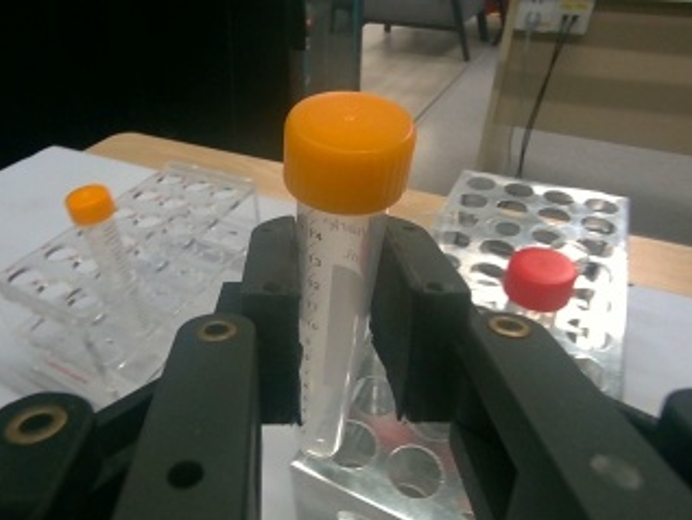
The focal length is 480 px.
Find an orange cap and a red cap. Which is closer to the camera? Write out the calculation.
Orange cap: pixel (350, 134), depth: about 6.5 cm
Red cap: pixel (540, 276), depth: about 14.5 cm
Depths: 6.5 < 14.5
Closer: orange cap
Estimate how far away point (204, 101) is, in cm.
142.8
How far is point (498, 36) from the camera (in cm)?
335.3
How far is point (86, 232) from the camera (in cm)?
22.7
